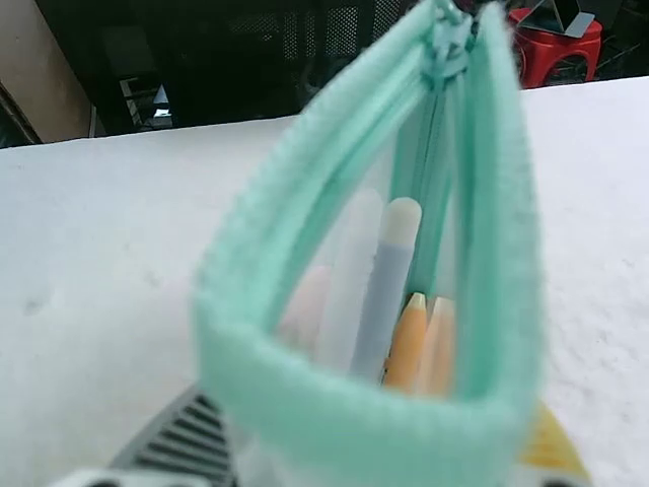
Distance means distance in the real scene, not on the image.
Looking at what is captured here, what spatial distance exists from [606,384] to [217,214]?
0.962ft

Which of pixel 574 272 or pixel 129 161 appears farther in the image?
pixel 129 161

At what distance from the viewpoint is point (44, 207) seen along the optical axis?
1.237 ft

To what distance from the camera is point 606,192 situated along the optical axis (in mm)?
394

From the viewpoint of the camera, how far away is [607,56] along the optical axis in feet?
5.785

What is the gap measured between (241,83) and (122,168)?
251mm

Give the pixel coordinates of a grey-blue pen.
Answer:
(385, 294)

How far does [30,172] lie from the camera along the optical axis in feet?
1.340

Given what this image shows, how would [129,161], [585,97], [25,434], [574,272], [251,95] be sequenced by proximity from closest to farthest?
[25,434] < [574,272] < [129,161] < [585,97] < [251,95]

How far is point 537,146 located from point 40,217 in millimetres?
446

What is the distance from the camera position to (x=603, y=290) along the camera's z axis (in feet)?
1.040

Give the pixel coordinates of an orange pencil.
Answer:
(408, 346)

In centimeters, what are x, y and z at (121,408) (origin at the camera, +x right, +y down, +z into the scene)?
(-11.4, 9.1, 25.6)

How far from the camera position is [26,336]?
0.289 m

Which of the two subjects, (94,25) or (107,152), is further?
(94,25)

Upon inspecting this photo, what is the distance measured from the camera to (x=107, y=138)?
17.67 inches

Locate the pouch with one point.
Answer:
[335, 427]

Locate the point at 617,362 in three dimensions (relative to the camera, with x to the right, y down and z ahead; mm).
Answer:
(176, 71, 277)

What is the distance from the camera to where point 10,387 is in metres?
0.264

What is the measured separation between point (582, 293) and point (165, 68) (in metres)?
0.534
